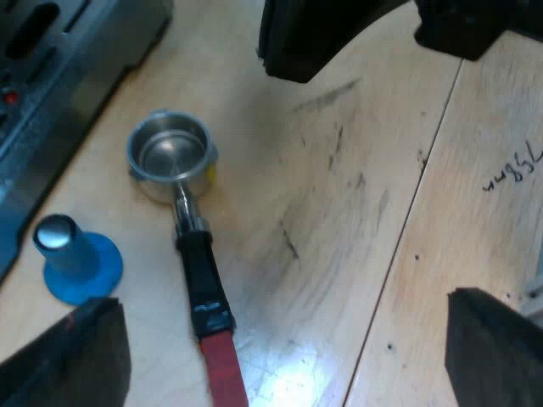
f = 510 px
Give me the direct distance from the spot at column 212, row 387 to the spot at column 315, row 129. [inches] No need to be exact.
9 in
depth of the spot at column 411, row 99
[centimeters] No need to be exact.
44 cm
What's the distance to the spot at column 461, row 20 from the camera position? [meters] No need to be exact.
0.13 m
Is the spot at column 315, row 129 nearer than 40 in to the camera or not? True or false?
true
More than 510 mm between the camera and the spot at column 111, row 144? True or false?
false
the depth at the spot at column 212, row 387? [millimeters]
313 mm
